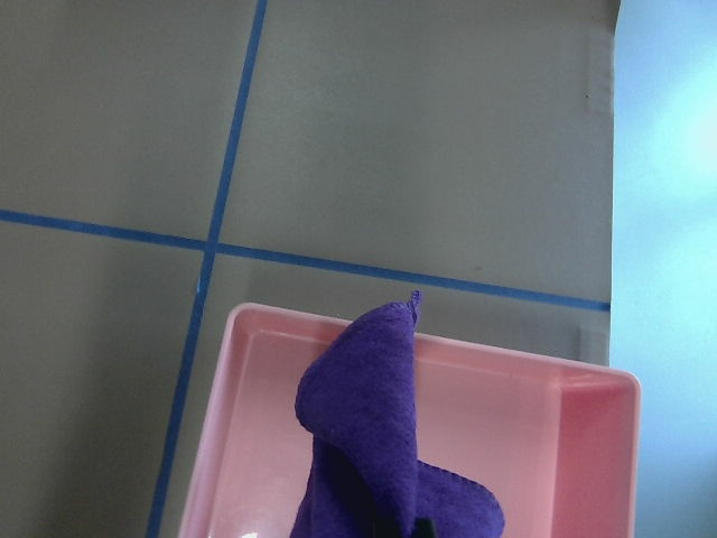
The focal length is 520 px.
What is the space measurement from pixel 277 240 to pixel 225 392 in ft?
0.514

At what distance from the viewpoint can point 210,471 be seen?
1.312 feet

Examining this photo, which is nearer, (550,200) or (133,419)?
(133,419)

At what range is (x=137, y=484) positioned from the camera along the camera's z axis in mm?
436

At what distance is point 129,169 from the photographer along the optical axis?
490mm

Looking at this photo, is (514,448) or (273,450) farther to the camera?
(514,448)

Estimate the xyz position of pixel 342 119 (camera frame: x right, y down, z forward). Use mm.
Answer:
(-18, -152, 533)

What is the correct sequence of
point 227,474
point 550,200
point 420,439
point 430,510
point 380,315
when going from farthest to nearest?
1. point 550,200
2. point 420,439
3. point 227,474
4. point 380,315
5. point 430,510

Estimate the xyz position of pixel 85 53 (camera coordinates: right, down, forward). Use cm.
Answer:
(-27.0, -21.0, 50.8)

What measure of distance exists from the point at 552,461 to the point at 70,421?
43.2 centimetres

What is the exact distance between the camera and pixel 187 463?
1.460 feet

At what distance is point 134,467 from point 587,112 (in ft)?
1.892

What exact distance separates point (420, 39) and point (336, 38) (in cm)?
9.2

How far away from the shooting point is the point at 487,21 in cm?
58.3

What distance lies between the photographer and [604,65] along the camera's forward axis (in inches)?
23.29

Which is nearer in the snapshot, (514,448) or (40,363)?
(40,363)

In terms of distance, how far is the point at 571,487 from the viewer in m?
0.461

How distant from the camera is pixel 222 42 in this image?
1.746 ft

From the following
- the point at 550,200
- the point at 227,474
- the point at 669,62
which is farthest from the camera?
the point at 669,62

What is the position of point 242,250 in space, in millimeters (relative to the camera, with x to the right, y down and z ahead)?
(-111, -16, 490)

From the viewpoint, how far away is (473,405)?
1.593 ft

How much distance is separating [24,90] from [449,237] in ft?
1.425

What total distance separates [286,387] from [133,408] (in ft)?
0.431
